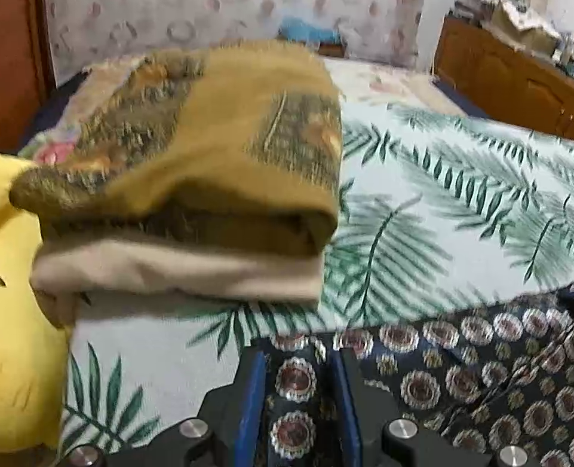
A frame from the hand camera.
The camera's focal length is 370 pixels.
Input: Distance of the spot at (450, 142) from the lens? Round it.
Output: 33 cm
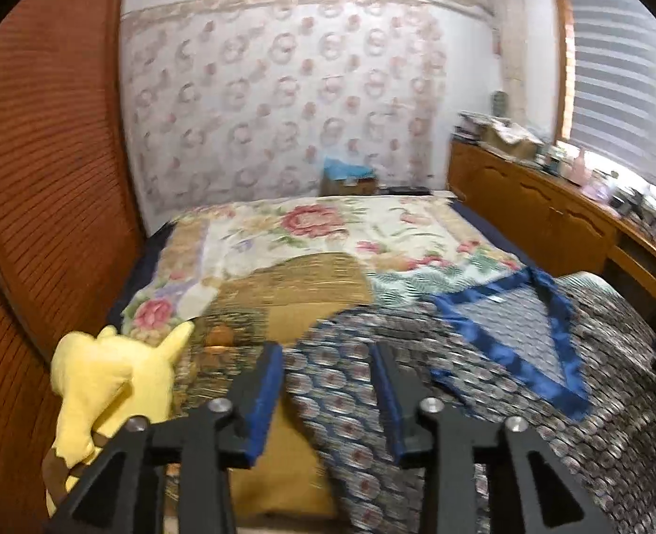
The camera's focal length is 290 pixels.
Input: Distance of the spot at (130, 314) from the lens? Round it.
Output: 60 cm
